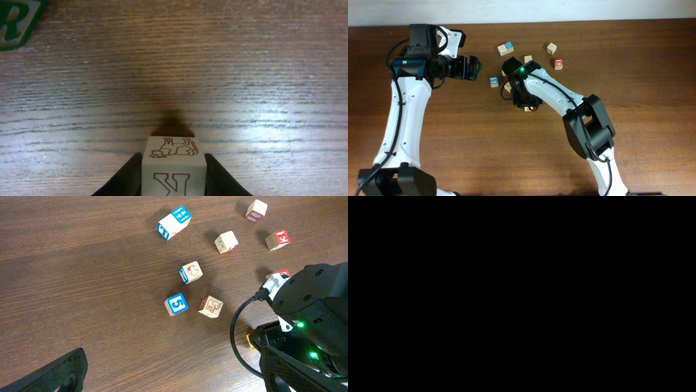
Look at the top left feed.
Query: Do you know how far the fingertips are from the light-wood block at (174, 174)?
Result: About 0.017 m from the light-wood block at (174, 174).
